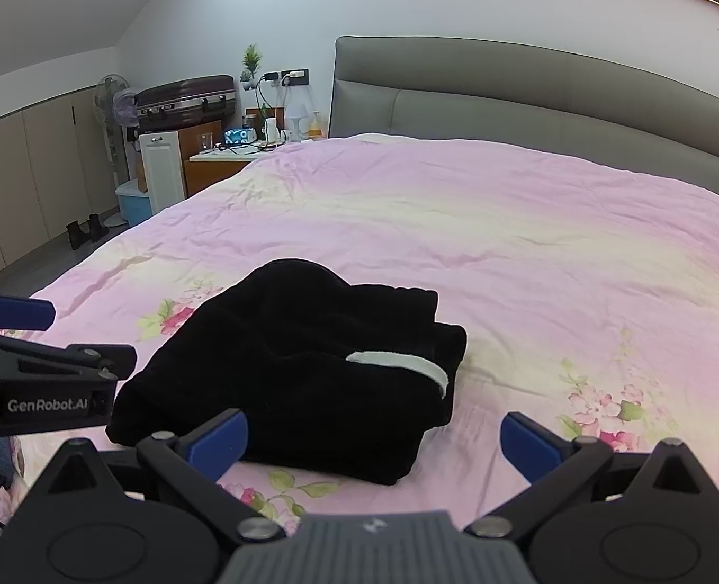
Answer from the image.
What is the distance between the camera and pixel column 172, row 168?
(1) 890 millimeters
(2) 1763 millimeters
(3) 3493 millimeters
2
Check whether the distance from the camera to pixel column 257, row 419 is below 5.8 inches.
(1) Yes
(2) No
2
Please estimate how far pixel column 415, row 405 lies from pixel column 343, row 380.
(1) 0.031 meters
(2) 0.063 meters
2
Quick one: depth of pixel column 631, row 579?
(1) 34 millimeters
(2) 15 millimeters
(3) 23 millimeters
1
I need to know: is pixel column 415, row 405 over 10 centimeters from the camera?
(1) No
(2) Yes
2
